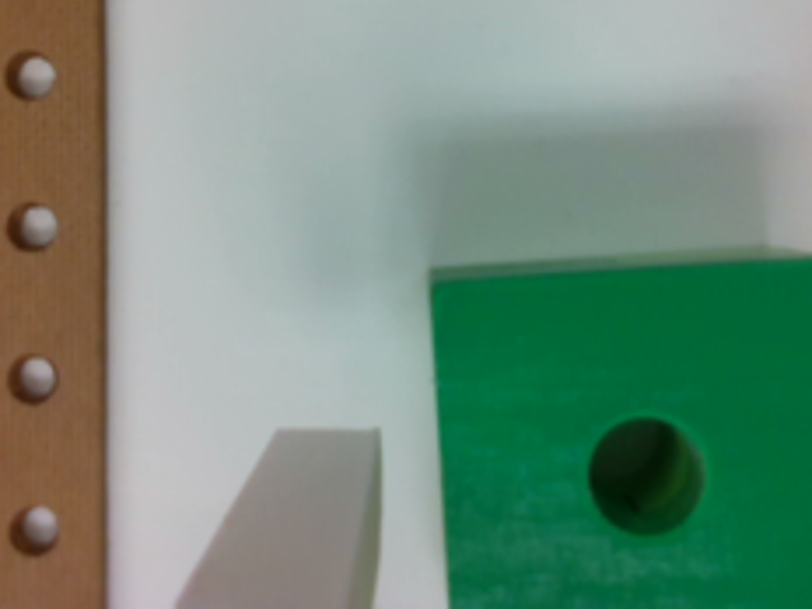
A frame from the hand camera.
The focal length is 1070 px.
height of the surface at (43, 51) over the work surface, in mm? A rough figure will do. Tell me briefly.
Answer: Its height is 0 millimeters.
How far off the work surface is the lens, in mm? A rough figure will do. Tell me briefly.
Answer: It's 186 millimeters up.
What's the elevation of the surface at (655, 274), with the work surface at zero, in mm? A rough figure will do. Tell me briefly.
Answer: Its height is 28 millimeters.
